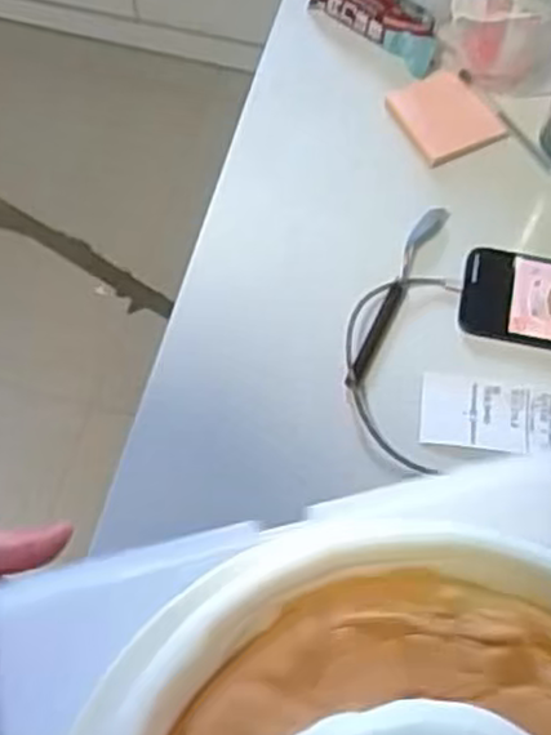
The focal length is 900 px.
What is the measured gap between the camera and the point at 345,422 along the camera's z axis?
63.1 centimetres

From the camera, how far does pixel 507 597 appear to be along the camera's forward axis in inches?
11.10

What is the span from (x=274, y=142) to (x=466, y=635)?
519 millimetres

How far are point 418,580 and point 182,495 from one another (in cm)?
35.4

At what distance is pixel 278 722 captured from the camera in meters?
0.264

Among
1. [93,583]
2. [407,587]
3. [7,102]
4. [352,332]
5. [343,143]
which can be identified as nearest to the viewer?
[407,587]

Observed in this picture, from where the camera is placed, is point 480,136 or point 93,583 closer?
point 93,583

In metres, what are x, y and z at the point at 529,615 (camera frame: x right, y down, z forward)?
(0.080, 0.078, 0.279)

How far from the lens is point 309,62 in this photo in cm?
76.5

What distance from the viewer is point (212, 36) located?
5.674 ft

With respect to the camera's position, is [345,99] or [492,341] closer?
[492,341]

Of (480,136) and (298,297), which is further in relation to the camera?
(480,136)

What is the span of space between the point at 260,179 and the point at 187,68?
120.9 centimetres

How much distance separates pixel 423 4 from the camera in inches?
29.83

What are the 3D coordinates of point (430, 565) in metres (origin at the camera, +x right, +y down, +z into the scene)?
(0.050, 0.064, 0.287)

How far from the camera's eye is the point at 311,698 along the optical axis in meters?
0.268

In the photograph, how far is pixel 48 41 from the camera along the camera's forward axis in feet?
6.052

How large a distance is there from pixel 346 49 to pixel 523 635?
24.44 inches

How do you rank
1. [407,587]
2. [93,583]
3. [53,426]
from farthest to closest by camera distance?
[53,426]
[93,583]
[407,587]

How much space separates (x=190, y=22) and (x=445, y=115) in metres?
1.118

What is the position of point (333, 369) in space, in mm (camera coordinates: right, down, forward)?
(42, 1, 639)

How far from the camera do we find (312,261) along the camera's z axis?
2.191 ft

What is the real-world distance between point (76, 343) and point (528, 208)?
990 mm
